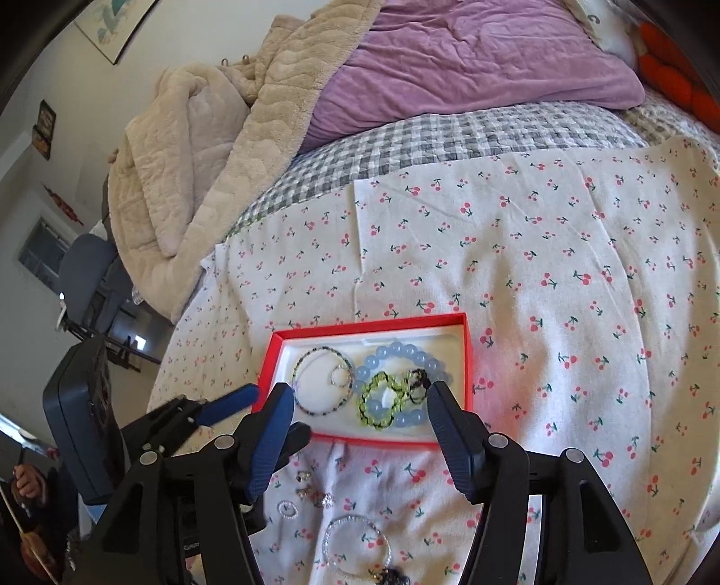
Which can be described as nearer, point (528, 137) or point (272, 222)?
point (528, 137)

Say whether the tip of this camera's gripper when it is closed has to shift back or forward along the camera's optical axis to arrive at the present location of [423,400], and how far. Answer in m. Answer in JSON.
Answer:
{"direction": "forward", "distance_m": 0.056}

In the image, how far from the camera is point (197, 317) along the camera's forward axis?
0.49 meters

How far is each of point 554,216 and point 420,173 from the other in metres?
0.17

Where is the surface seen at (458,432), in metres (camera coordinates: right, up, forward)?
(0.031, -0.037, 0.080)

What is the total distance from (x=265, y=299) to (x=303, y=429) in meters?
0.24

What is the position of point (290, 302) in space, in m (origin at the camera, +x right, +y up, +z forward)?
(-0.088, 0.018, 0.337)

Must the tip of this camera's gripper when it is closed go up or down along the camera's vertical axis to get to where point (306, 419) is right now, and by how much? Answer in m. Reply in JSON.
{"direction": "down", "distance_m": 0.049}

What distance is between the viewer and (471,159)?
282 millimetres

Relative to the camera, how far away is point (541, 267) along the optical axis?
0.677 ft

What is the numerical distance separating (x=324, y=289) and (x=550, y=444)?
27.6cm

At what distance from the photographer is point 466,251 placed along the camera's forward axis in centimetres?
26.5

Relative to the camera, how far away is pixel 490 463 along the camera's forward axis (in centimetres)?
6.6

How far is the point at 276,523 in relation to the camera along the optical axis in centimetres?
21.1

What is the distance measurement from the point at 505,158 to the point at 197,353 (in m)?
0.56

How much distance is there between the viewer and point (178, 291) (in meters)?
0.56

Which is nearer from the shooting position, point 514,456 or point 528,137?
point 514,456

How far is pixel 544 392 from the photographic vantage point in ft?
0.55

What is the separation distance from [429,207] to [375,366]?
0.20m

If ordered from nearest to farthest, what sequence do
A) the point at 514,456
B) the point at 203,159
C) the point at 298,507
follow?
the point at 514,456 < the point at 298,507 < the point at 203,159

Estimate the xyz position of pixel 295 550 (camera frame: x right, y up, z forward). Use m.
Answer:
(-0.063, -0.222, 0.188)

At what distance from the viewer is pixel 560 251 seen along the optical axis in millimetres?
203

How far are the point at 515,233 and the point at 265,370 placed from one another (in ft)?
0.90

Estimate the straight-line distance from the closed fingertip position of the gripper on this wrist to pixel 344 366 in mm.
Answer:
102

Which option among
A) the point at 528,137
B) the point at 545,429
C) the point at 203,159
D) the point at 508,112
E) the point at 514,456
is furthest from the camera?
the point at 203,159

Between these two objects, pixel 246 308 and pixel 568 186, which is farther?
pixel 246 308

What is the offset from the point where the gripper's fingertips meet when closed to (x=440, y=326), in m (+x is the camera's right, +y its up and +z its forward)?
(0.058, 0.029, 0.073)
